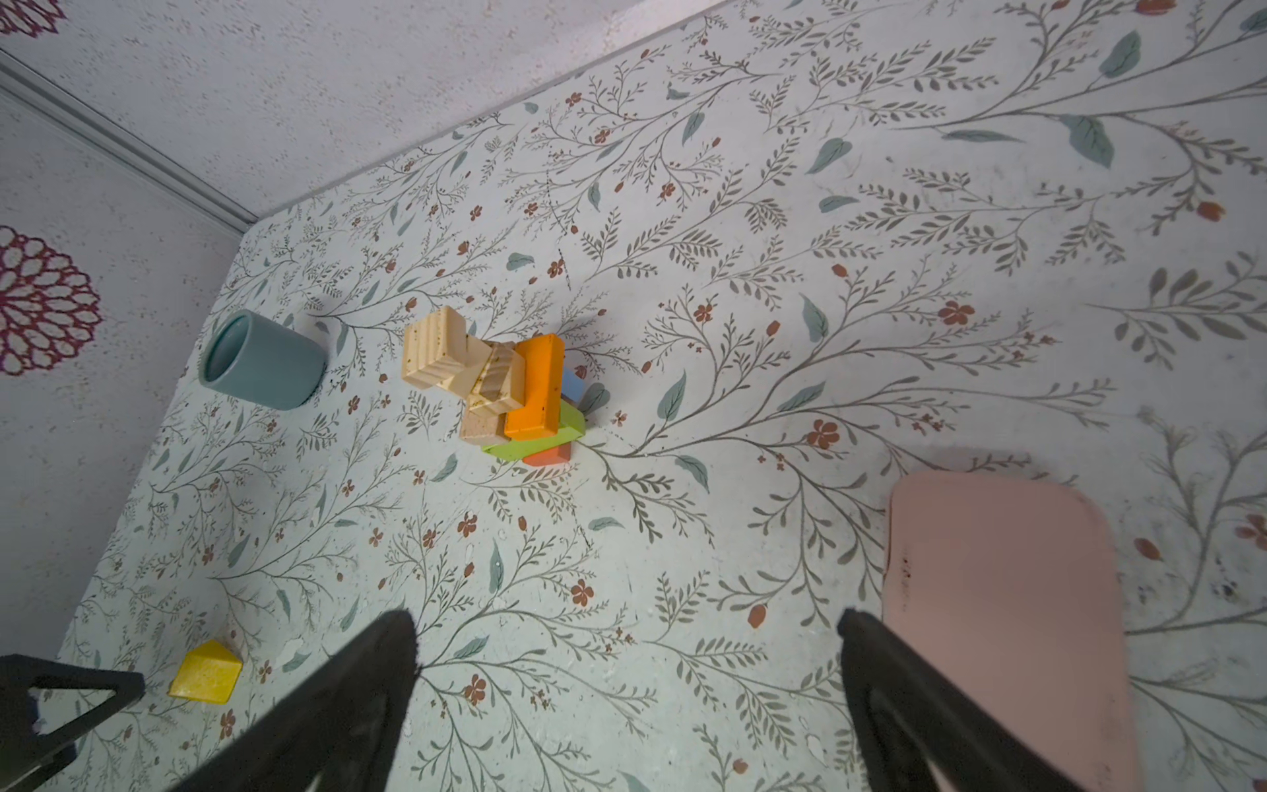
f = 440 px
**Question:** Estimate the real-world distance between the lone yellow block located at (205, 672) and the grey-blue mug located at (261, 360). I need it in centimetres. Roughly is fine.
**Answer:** 24

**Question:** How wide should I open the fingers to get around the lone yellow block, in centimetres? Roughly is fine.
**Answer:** 4

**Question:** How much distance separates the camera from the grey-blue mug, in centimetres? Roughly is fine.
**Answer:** 41

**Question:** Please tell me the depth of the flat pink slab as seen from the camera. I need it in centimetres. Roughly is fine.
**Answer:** 16

